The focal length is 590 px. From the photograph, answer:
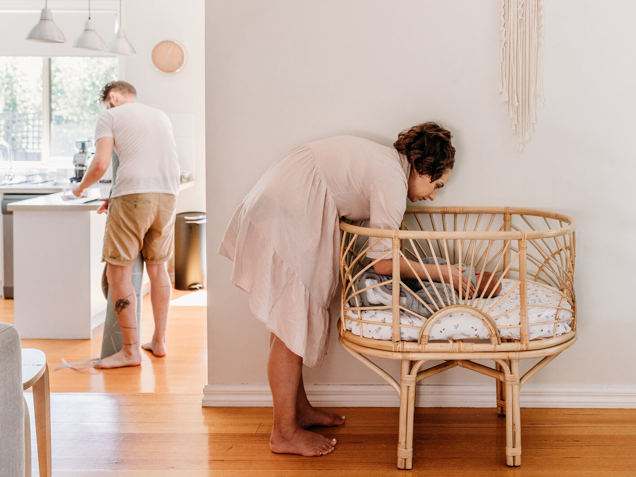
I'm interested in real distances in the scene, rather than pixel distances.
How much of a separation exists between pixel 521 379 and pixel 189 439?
3.69 feet

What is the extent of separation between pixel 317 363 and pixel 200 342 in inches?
55.1

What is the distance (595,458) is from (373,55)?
1587 millimetres

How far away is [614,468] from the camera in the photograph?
180cm

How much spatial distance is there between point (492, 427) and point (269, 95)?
1.47m

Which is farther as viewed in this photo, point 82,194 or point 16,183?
point 16,183

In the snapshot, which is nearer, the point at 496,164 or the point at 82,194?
the point at 496,164

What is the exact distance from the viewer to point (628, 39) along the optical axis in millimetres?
2159

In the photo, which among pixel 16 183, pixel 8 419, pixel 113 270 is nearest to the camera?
pixel 8 419

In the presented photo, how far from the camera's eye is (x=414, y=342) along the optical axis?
5.79 feet

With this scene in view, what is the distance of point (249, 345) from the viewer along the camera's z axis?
2328mm

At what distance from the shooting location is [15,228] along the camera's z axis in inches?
129

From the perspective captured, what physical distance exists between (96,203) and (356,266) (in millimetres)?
1769

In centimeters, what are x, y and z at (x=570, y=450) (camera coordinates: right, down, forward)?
(84, 70, 193)

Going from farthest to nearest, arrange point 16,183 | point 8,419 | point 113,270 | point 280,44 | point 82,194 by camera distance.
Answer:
point 16,183 → point 82,194 → point 113,270 → point 280,44 → point 8,419

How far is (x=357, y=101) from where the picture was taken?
87.3 inches

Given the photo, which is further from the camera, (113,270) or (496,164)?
(113,270)

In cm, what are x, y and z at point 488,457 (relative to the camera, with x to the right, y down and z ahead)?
(55, 71, 190)

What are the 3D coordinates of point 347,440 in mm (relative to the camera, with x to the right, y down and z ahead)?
(100, 695, 2018)

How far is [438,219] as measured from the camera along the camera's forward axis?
226 centimetres

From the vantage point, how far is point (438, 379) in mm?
2314

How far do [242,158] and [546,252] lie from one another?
1214 mm

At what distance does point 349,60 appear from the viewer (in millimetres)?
2197
